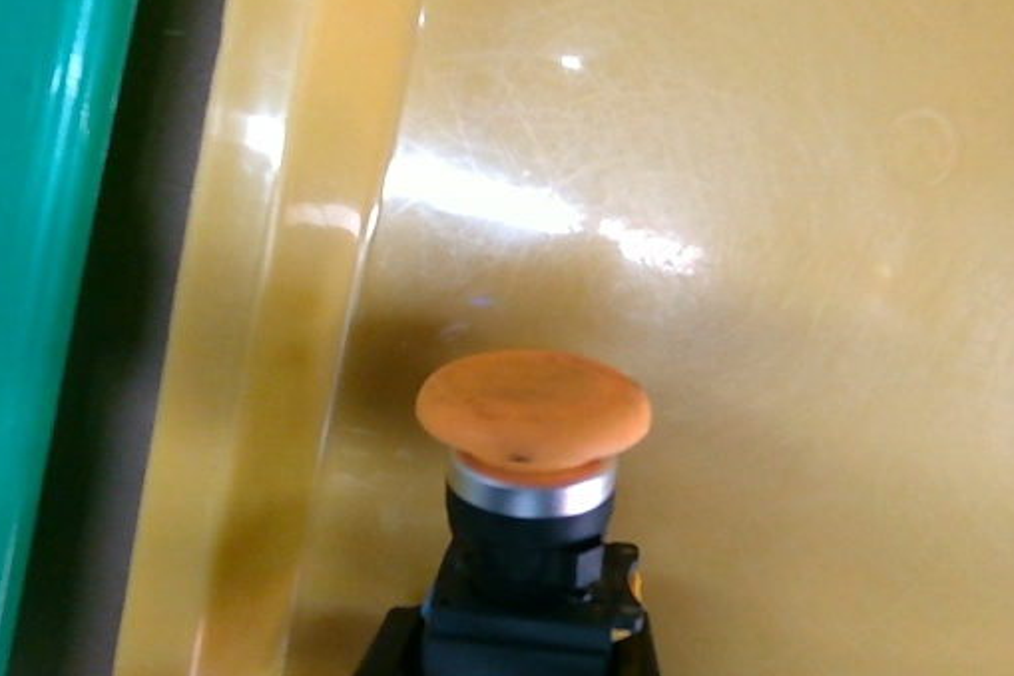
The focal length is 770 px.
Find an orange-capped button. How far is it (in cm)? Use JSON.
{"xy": [530, 413], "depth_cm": 12.5}
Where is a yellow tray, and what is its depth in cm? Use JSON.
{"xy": [843, 168], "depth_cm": 16.2}
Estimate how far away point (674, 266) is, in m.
0.162
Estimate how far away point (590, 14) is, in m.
0.152
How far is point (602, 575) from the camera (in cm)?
14.3
